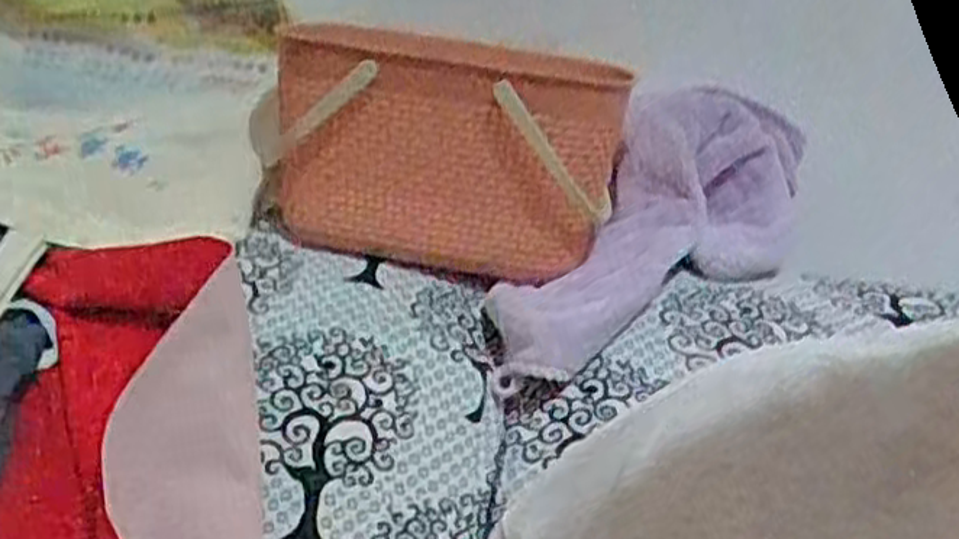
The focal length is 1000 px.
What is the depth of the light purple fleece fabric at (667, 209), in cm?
80.9
